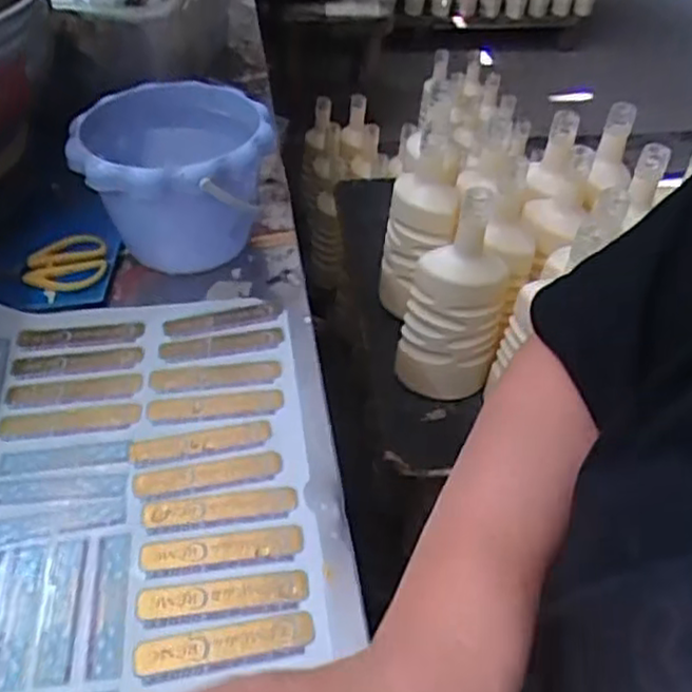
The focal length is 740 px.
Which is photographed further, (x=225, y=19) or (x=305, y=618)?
(x=225, y=19)

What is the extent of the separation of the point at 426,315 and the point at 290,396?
1.010 ft

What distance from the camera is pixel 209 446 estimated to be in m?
0.49

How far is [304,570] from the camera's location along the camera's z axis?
42.5 cm

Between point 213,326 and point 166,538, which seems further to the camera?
point 213,326

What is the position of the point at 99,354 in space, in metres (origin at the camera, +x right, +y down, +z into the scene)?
(-0.184, 0.007, 0.551)

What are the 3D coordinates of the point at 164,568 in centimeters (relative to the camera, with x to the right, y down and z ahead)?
(-10.4, 12.7, 42.3)

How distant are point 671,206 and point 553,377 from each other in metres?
0.09

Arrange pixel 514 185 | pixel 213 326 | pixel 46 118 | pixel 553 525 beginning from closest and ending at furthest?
1. pixel 553 525
2. pixel 213 326
3. pixel 46 118
4. pixel 514 185

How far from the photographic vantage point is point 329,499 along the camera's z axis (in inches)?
18.06

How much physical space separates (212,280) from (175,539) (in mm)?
245

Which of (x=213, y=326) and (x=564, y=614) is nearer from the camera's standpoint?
(x=564, y=614)

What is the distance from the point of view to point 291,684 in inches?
9.16

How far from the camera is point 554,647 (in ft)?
0.89

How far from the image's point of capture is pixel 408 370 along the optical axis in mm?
860

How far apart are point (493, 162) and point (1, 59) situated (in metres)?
0.53

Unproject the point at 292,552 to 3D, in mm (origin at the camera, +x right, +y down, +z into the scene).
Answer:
(-31, 121, 431)

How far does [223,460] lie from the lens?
0.48 m

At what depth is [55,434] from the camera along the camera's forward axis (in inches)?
19.54

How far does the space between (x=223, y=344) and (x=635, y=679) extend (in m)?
0.39

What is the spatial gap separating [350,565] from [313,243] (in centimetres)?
109.8

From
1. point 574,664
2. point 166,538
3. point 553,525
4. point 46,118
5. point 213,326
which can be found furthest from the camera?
point 46,118

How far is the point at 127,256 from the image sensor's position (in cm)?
64.1
